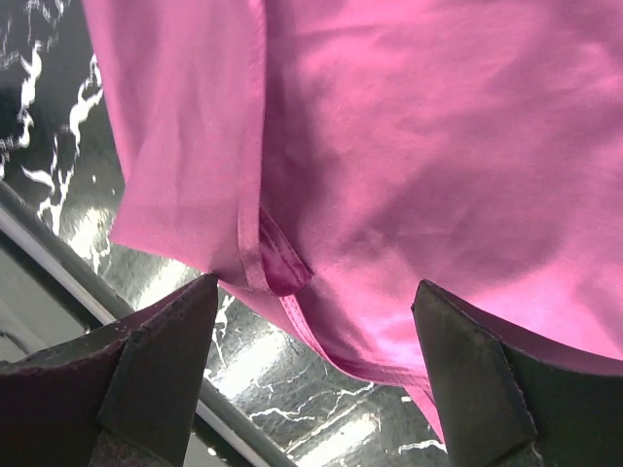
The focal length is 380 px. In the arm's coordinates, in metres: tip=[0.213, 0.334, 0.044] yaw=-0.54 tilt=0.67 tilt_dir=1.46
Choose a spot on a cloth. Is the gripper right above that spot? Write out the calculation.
Cloth: at (327, 155)
Where the gripper would land: (333, 261)
Offset right in the picture ≈ -0.002 m
Offset up in the picture ≈ 0.049 m
Picture right, in the arm's axes = (cos(yaw), sin(yaw)) = (cos(-0.54), sin(-0.54)) = (0.858, -0.514)
Picture up, in the arm's axes = (-sin(yaw), cos(yaw)) = (0.514, 0.858)
Move = offset right × picture right + offset up × picture up = -0.002 × (0.858, -0.514) + 0.049 × (0.514, 0.858) = (0.023, 0.043) m
Goal = tip + move = (0.213, 0.334) + (0.023, 0.043) = (0.236, 0.377) m
Length of the move = √(0.023² + 0.043²) = 0.049 m
Lined up (within 0.02 m)? 0.049 ≥ 0.02, so no
